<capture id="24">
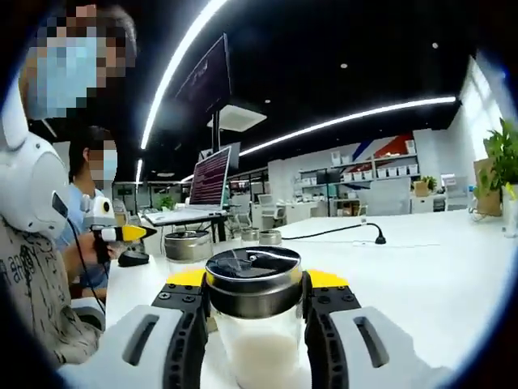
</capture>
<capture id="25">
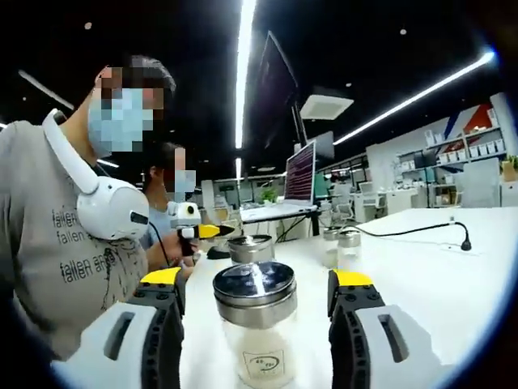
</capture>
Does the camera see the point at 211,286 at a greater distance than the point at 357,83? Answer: no
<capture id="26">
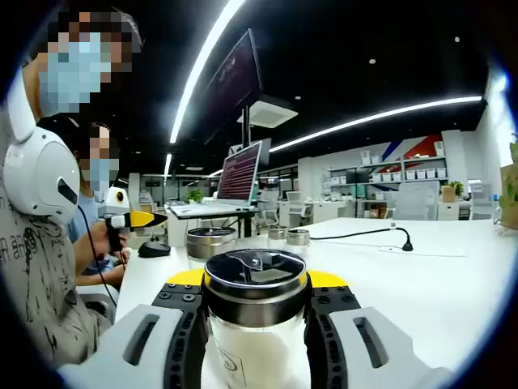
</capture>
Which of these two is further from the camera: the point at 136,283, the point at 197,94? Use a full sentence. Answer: In this photo, of the point at 136,283 and the point at 197,94, the more distant one is the point at 197,94.
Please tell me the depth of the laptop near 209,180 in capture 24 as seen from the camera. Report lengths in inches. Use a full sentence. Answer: The distance between the camera and the laptop near 209,180 in capture 24 comes out to 27.8 inches.
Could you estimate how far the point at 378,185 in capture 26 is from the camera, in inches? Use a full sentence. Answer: The distance between the camera and the point at 378,185 in capture 26 comes out to 166.2 inches.
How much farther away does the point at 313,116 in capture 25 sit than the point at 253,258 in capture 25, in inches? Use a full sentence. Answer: Measured from the camera, the point at 313,116 in capture 25 sits behind the point at 253,258 in capture 25 by 119.9 inches.
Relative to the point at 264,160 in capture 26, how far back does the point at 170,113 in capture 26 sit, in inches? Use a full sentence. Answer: Behind the point at 264,160 in capture 26, at a greater camera distance, sits the point at 170,113 in capture 26, by 40.7 inches.
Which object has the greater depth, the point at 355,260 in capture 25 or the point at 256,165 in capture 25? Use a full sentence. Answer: As for the point at 355,260 in capture 25 and the point at 256,165 in capture 25, the farther away is the point at 256,165 in capture 25.
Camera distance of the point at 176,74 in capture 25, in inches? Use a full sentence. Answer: The point at 176,74 in capture 25 appears at a camera distance of 72.7 inches.
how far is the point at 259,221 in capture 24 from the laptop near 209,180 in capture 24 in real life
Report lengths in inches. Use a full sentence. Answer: Between the laptop near 209,180 in capture 24 and the point at 259,221 in capture 24, the distance is 135.0 inches.
